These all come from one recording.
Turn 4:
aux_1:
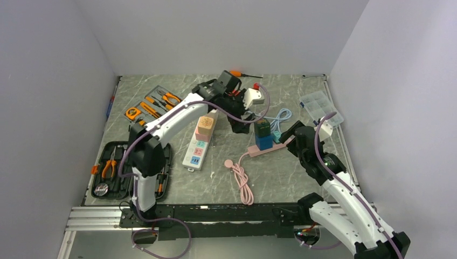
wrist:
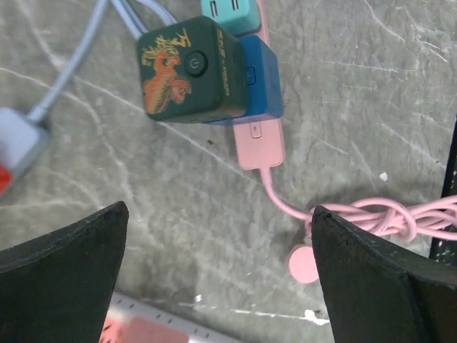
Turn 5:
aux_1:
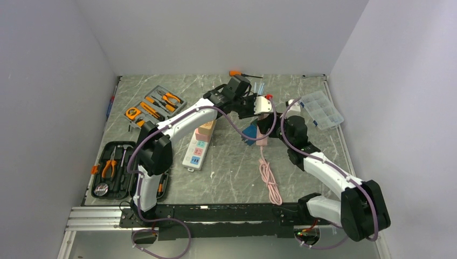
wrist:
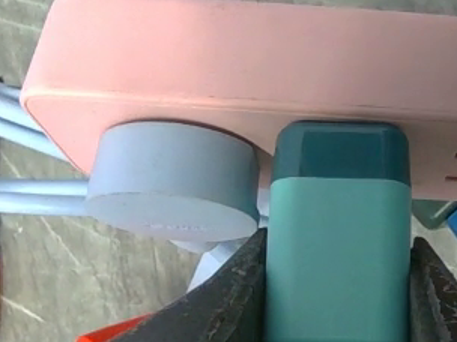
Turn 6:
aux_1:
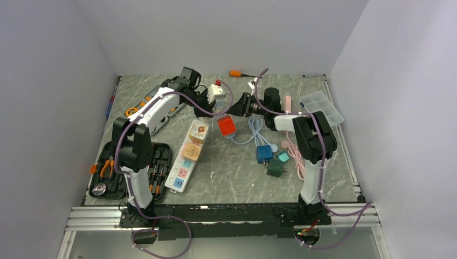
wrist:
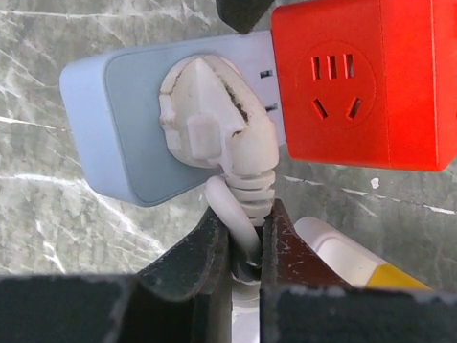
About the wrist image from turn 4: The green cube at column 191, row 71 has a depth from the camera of 7 inches.
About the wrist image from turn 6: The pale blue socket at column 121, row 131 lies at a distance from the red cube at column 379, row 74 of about 3 inches.
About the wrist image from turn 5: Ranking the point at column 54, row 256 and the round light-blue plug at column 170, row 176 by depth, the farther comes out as the point at column 54, row 256.
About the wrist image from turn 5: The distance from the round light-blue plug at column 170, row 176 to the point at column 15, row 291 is 16 inches.
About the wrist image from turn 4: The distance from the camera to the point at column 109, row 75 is 12 inches.
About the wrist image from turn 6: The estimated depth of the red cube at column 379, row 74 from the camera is 5 inches.
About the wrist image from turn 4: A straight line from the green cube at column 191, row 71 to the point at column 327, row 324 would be 12 inches long.
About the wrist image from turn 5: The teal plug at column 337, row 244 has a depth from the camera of 5 inches.
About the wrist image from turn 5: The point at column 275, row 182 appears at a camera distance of 5 inches.
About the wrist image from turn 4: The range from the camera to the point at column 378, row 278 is 3 inches.
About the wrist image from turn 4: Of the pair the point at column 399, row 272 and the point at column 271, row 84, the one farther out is the point at column 271, row 84.
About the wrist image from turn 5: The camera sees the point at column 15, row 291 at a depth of 19 inches.
